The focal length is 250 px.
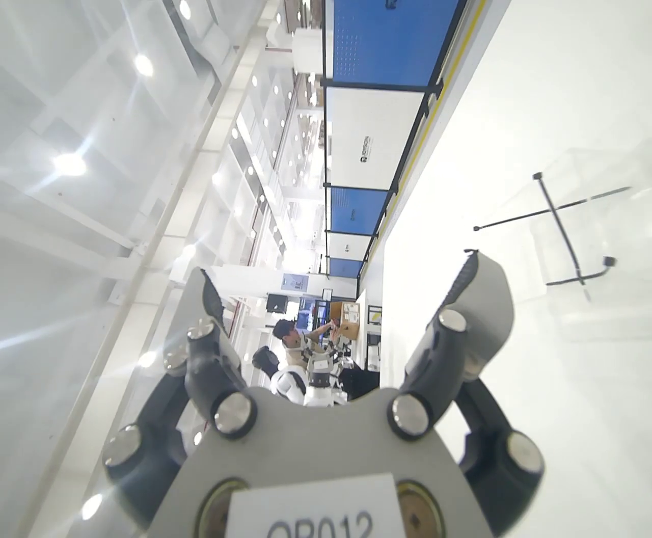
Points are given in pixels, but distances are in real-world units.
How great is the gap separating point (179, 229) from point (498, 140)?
4.016 meters

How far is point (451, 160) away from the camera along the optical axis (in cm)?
42.2

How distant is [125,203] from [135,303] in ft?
4.767

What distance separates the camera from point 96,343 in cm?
294.8

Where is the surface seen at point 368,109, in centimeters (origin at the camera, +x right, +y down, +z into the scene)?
(40.7, -155.6, 239.5)

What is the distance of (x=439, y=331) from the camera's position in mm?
75

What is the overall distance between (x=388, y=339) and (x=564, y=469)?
56.5 centimetres

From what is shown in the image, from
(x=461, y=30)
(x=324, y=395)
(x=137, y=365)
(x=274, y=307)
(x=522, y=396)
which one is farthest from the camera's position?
(x=274, y=307)

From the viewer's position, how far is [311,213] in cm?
548.2

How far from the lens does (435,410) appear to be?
0.061 meters

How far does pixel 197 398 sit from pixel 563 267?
0.875 feet

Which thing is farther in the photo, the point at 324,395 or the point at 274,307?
the point at 274,307

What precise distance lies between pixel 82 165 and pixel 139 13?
1685 mm

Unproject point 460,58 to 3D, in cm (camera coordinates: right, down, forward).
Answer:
(98.4, -150.5, 172.2)

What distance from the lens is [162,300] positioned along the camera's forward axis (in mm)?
3305

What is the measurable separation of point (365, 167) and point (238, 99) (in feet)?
8.208

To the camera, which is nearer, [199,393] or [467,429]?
[199,393]

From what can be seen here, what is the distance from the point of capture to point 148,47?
249.4cm

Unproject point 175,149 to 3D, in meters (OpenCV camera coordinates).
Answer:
(-2.183, -1.543, 3.186)

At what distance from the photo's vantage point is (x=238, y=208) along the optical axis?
16.182ft

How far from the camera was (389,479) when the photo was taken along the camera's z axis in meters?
0.046

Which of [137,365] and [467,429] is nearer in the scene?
[467,429]

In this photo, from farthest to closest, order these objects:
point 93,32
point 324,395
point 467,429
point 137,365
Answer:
point 137,365, point 93,32, point 324,395, point 467,429
